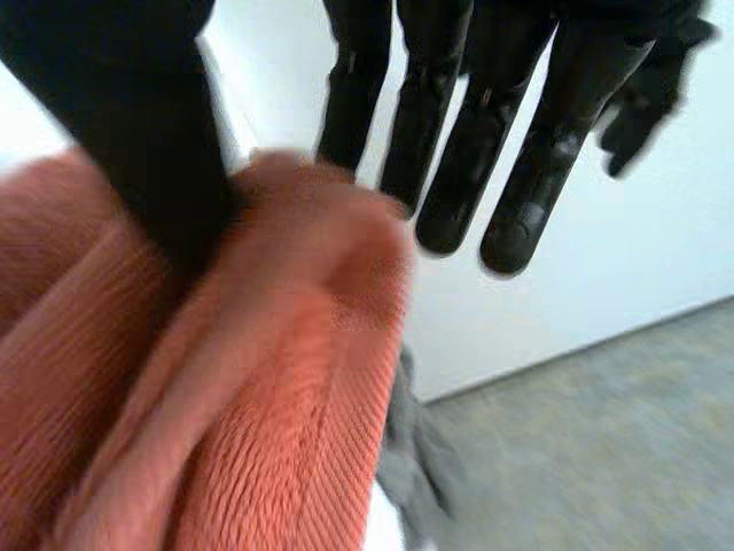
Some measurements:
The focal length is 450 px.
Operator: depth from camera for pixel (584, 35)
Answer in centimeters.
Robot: Depth: 9.1 cm.
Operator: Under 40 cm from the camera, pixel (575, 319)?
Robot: Nope
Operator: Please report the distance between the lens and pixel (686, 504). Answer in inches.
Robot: Estimated at 20.7 in.
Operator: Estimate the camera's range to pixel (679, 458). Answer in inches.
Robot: I'd estimate 22.2 in.
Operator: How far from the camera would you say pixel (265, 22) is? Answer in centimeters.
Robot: 52.4 cm.
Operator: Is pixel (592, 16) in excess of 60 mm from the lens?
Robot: Yep
